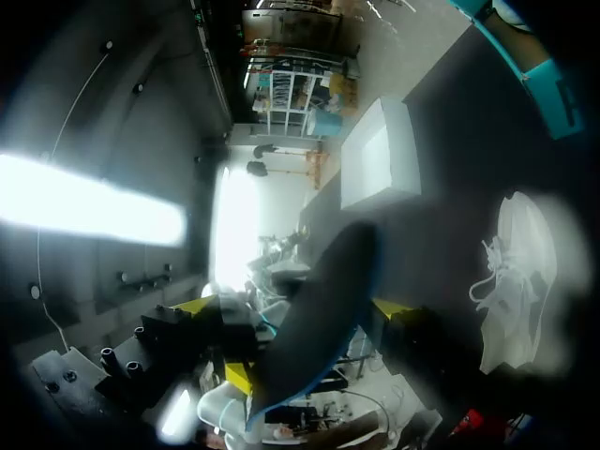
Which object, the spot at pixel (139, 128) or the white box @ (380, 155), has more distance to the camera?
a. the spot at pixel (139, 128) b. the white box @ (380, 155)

a

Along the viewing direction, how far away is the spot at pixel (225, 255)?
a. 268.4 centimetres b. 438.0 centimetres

b

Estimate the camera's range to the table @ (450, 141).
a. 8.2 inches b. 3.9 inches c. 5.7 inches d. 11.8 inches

d

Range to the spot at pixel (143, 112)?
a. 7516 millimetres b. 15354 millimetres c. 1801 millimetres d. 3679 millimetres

c

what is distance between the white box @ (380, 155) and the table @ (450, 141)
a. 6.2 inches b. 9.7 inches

b

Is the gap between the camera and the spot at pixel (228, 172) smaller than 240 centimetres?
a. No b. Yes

a

